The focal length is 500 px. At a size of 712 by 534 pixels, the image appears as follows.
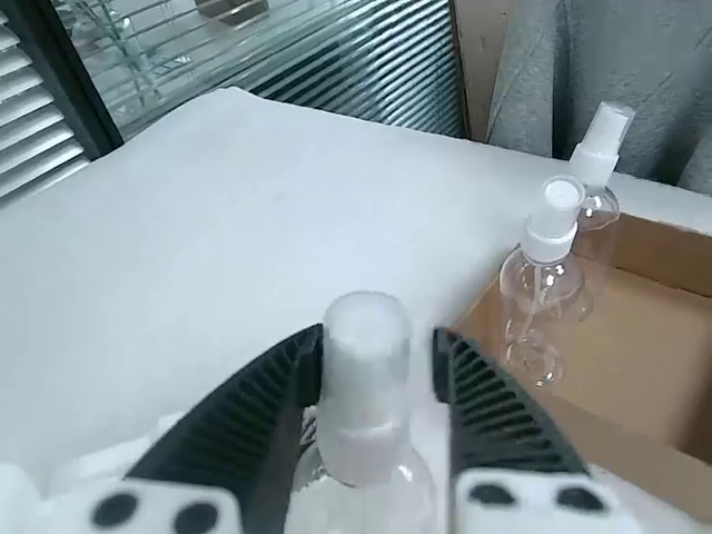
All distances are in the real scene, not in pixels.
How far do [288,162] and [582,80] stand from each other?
295 mm

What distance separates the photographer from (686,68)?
1.227 ft

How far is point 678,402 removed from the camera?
0.939 ft

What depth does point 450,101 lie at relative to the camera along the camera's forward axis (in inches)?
46.26

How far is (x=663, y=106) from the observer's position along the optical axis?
40.4cm

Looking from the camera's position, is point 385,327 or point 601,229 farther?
point 601,229

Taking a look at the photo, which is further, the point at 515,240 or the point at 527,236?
the point at 515,240

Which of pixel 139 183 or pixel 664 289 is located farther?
pixel 139 183

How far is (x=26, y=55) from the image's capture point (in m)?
0.52

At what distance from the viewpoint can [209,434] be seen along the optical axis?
0.284 feet

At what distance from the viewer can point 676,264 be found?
0.33 metres

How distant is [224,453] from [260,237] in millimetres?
380

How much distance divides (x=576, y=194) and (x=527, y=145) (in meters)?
0.31

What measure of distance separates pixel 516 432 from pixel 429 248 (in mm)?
326

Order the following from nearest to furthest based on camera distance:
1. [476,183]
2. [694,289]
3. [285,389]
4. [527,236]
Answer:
[285,389], [527,236], [694,289], [476,183]

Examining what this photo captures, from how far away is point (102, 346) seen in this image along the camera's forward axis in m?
0.38

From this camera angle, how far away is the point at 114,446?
0.32 metres

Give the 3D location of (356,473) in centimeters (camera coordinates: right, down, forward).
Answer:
(-0.2, 5.7, 14.0)

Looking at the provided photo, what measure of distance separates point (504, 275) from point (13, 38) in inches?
21.63

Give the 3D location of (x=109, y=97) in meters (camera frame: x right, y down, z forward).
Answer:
(-0.309, -0.206, 0.611)

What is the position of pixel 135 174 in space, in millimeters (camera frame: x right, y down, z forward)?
(-255, -104, 560)

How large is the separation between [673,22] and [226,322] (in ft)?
1.30

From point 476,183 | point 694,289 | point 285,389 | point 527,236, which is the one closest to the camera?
point 285,389
